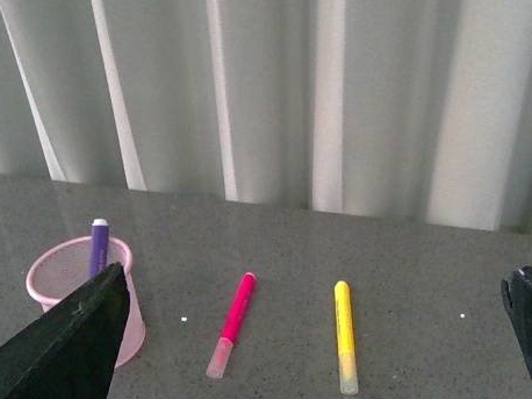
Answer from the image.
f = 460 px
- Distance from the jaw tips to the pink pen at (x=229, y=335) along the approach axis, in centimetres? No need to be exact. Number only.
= 24
